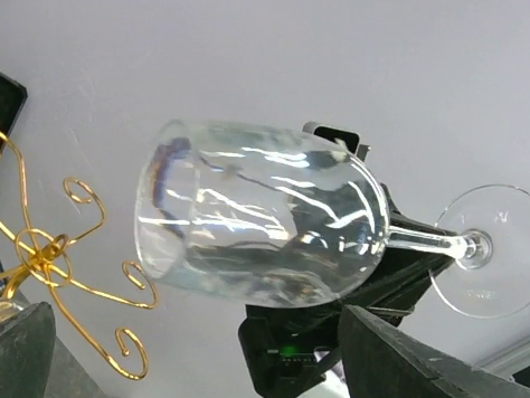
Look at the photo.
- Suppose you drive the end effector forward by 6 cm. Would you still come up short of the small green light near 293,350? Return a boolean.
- true
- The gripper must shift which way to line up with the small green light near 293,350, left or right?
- My answer: right.
